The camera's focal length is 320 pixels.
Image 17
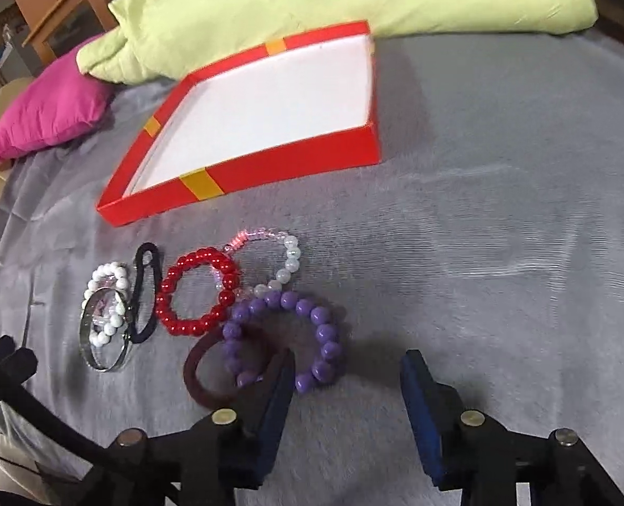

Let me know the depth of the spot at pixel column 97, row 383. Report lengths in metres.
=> From the viewpoint of this photo, the spot at pixel column 97, row 383 is 0.188 m away.
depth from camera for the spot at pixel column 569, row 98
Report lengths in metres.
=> The distance from the camera to the spot at pixel column 569, row 98 is 0.196 m.
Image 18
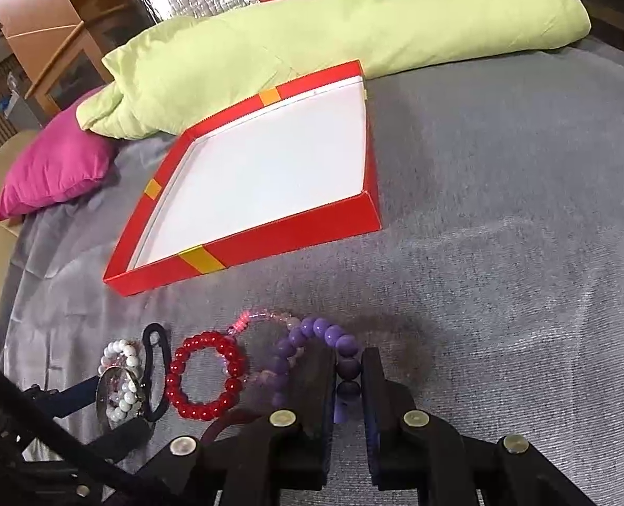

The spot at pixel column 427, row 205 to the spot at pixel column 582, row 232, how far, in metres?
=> The real-world distance between the spot at pixel column 427, row 205 and the spot at pixel column 582, row 232 is approximately 0.098 m.
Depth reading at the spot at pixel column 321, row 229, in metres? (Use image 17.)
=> Looking through the camera, the spot at pixel column 321, row 229 is about 0.187 m away.
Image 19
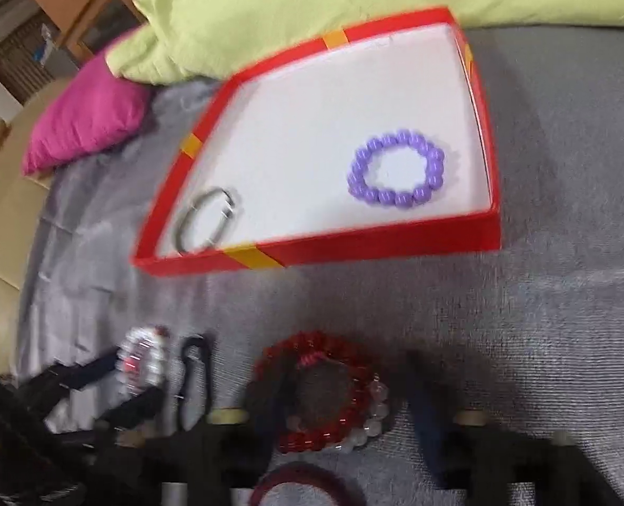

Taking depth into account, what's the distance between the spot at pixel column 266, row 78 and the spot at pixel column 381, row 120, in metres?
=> The direct distance between the spot at pixel column 266, row 78 and the spot at pixel column 381, row 120 works out to 0.214 m.
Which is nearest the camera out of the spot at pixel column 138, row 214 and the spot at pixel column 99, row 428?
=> In the comparison between the spot at pixel column 138, row 214 and the spot at pixel column 99, row 428, the closer to the camera is the spot at pixel column 99, row 428.
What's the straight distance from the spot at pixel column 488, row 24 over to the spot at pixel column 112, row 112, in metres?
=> The Euclidean distance from the spot at pixel column 488, row 24 to the spot at pixel column 112, row 112 measures 0.600 m.
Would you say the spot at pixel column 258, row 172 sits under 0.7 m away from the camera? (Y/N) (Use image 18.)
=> Y
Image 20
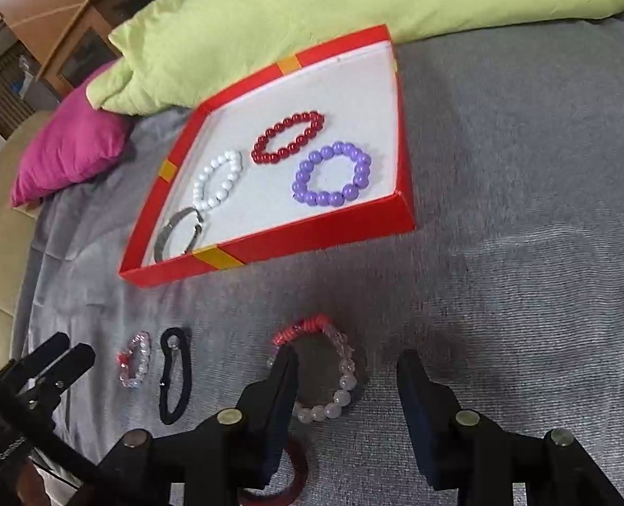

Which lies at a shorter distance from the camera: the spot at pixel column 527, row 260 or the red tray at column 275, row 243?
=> Checking the spot at pixel column 527, row 260 against the red tray at column 275, row 243, the one with less depth is the spot at pixel column 527, row 260.
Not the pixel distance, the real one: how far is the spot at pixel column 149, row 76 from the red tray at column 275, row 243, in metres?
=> As the crow flies, the spot at pixel column 149, row 76 to the red tray at column 275, row 243 is 0.415 m.
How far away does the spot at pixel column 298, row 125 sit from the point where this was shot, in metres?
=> The camera sees the spot at pixel column 298, row 125 at a depth of 0.273 m.
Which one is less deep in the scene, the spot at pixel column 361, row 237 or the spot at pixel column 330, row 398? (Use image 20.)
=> Of the spot at pixel column 361, row 237 and the spot at pixel column 330, row 398, the one in front from the camera's view is the spot at pixel column 330, row 398.
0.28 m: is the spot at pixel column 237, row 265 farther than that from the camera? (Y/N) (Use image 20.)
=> N
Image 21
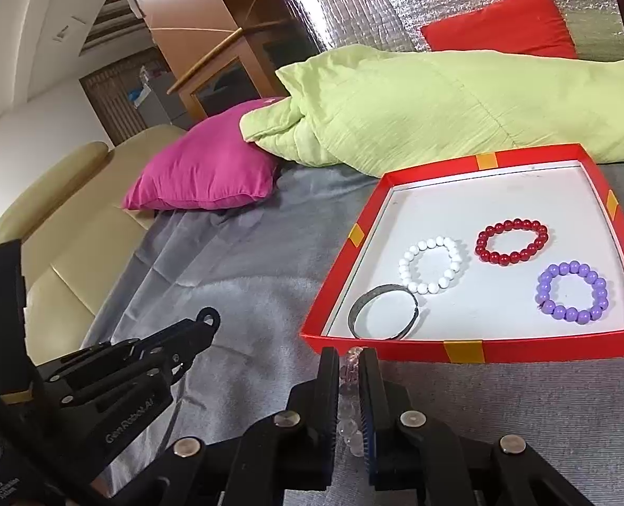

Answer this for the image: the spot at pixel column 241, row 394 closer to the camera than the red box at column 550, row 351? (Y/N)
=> N
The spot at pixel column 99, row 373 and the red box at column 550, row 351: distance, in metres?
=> Straight-line distance, the spot at pixel column 99, row 373 to the red box at column 550, row 351: 0.278 m.
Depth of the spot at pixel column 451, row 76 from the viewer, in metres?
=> From the viewpoint of this photo, the spot at pixel column 451, row 76 is 0.353 m away.
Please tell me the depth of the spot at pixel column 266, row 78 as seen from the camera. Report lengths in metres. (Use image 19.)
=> The distance from the camera to the spot at pixel column 266, row 78 is 0.349 m.
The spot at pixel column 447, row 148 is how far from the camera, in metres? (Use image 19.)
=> From the lens, the spot at pixel column 447, row 148 is about 0.167 m away.
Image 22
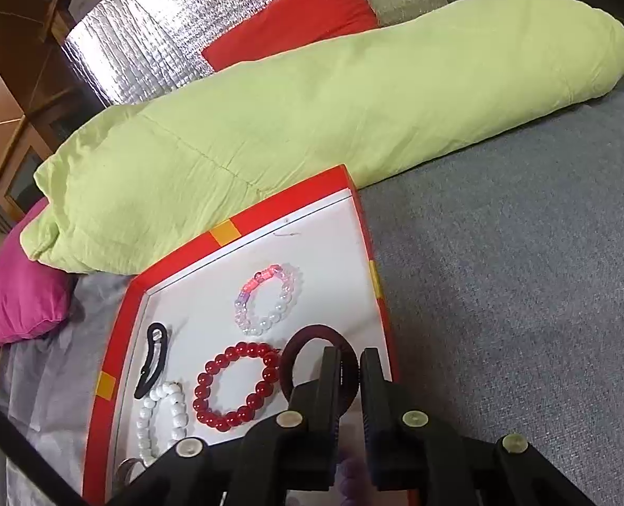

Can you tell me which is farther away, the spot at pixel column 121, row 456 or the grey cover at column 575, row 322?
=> Ranking the spot at pixel column 121, row 456 and the grey cover at column 575, row 322 by depth, the farther comes out as the spot at pixel column 121, row 456.
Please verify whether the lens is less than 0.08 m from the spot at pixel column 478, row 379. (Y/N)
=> N
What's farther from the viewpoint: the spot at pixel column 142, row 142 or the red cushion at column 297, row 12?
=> When the spot at pixel column 142, row 142 and the red cushion at column 297, row 12 are compared by camera distance, the farther is the red cushion at column 297, row 12.
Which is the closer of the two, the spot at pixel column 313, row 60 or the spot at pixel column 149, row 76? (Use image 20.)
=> In the comparison between the spot at pixel column 313, row 60 and the spot at pixel column 149, row 76, the closer to the camera is the spot at pixel column 313, row 60.
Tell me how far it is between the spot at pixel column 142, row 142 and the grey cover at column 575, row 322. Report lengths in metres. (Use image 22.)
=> A string stretched from the spot at pixel column 142, row 142 to the grey cover at column 575, row 322 would measure 0.390 m.
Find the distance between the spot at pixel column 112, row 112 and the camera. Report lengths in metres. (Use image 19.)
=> The spot at pixel column 112, row 112 appears at a camera distance of 0.480 m.
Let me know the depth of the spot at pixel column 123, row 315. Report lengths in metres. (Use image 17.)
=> Measured from the camera, the spot at pixel column 123, row 315 is 0.205 m away.
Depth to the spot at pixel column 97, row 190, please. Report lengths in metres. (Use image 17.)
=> The range from the camera to the spot at pixel column 97, row 190 is 0.352 m.
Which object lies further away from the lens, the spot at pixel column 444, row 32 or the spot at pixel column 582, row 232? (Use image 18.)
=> As for the spot at pixel column 444, row 32 and the spot at pixel column 582, row 232, the farther away is the spot at pixel column 444, row 32.
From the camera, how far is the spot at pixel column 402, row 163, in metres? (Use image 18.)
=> Measured from the camera, the spot at pixel column 402, row 163 is 0.226 m away.
